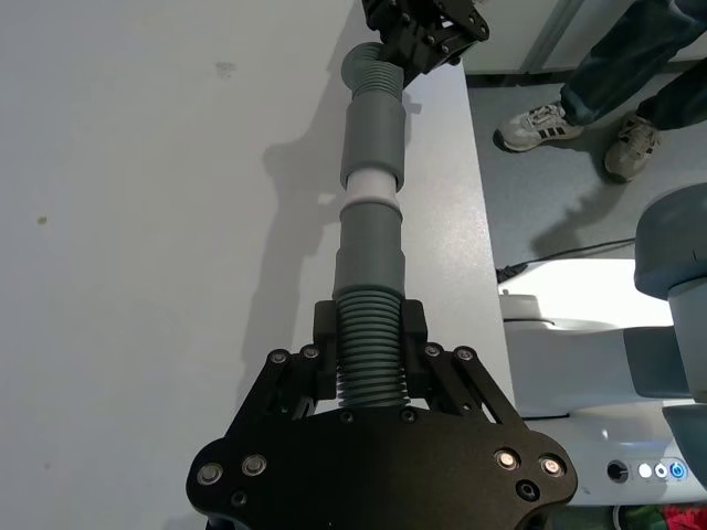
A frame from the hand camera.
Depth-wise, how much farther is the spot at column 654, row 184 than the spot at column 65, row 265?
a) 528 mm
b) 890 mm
b) 890 mm
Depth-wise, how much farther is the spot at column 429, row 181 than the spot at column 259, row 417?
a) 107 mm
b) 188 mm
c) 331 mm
b) 188 mm
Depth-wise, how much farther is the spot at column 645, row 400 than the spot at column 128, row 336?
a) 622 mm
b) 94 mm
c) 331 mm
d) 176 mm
c) 331 mm
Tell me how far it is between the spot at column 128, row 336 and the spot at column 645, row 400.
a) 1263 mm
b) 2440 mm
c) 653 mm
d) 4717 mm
c) 653 mm
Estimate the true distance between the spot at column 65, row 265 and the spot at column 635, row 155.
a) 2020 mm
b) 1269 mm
b) 1269 mm
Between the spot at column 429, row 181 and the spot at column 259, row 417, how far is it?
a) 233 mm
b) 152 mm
a) 233 mm
